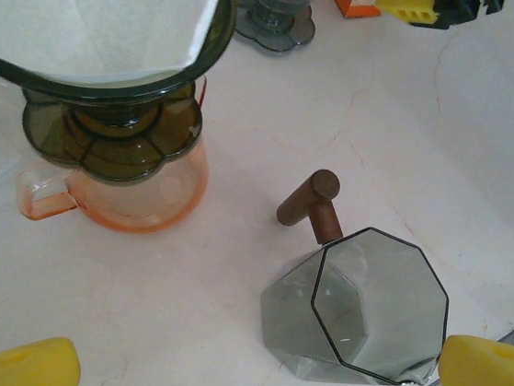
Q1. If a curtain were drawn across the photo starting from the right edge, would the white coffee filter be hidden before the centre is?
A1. no

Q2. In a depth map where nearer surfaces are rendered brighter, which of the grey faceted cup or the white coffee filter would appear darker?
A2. the grey faceted cup

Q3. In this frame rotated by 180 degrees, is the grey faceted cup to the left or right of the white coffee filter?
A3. left

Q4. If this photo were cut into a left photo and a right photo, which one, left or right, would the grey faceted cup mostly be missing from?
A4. left

